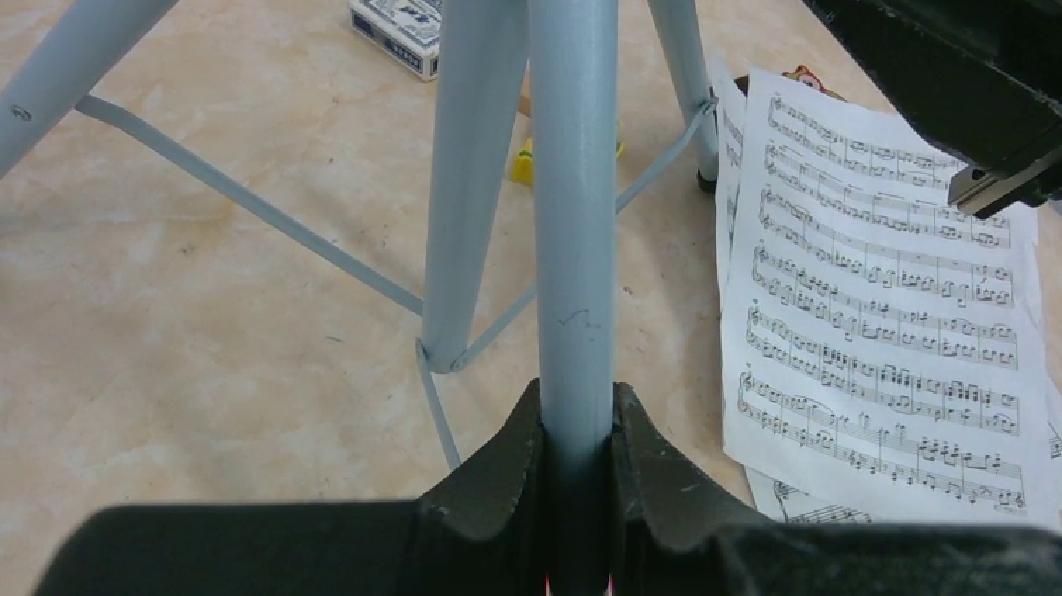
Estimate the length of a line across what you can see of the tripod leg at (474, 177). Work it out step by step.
Actual span: about 1.7 cm
Endpoints: (432, 174), (501, 179)
Span in pixels = sqrt((501 - 432)^2 + (179 - 174)^2) = 69 px
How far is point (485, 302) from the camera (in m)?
0.32
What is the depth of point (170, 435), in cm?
25.0
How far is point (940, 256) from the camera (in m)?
0.39
